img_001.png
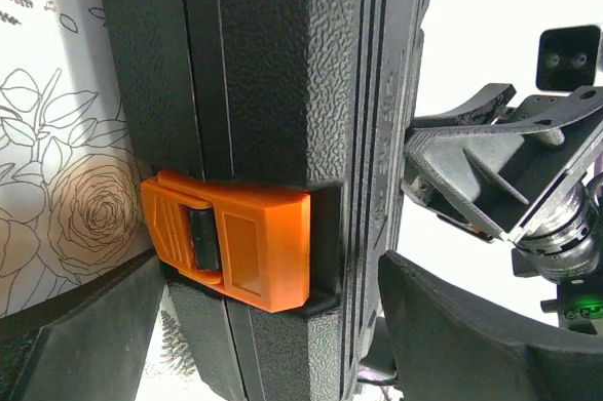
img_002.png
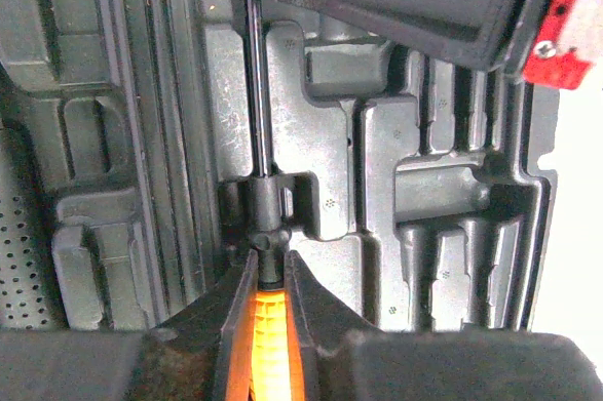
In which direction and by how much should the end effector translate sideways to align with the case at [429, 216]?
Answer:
69 millimeters right, approximately.
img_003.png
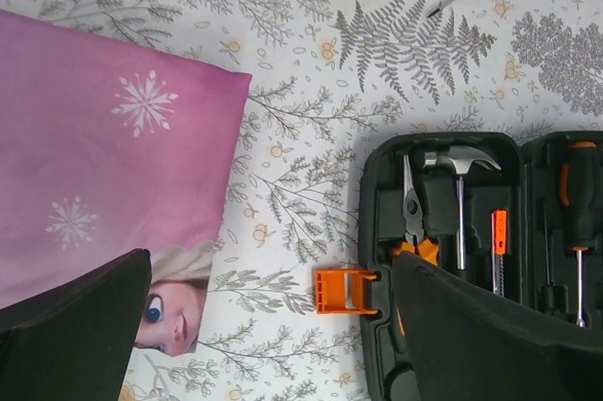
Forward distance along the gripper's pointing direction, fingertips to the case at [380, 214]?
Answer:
Approximately 119 millimeters.
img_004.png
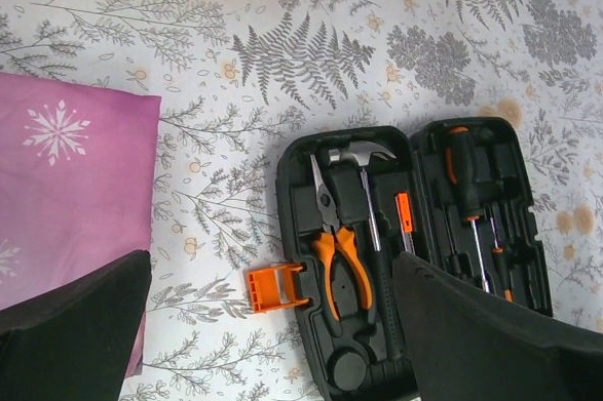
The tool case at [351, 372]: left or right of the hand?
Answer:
The tool case at [351, 372]? right.
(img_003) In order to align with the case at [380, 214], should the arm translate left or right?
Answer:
I'm going with right.
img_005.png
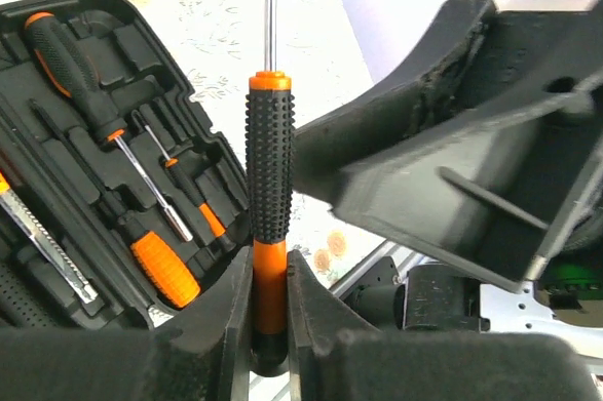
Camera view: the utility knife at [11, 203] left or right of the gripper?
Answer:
I'm going with left.
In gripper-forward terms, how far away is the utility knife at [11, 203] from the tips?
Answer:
Close to 79 millimeters.
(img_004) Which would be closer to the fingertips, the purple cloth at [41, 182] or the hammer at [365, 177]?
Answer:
The purple cloth sits closer.
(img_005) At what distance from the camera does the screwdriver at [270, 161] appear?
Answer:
Looks like 103 millimeters.
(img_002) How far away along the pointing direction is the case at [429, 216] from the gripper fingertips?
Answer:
27 millimeters more.
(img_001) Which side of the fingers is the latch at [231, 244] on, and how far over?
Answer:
It comes to 9 millimeters left.
